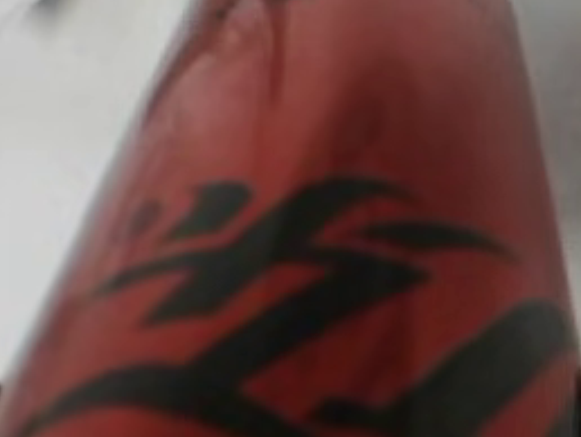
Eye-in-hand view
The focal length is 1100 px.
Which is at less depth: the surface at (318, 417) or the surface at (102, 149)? the surface at (318, 417)
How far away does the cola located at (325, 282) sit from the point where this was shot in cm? roughly 8.7 centimeters
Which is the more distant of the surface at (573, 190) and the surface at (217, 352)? the surface at (573, 190)
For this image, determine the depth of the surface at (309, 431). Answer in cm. roughly 7.6 centimeters
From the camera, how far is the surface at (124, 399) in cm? roughly 8.0 centimeters
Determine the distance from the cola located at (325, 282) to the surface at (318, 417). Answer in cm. roughly 1.4 centimeters
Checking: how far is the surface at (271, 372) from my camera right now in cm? roughly 8.0 centimeters
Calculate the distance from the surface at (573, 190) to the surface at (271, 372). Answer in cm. roughly 11.9 centimeters
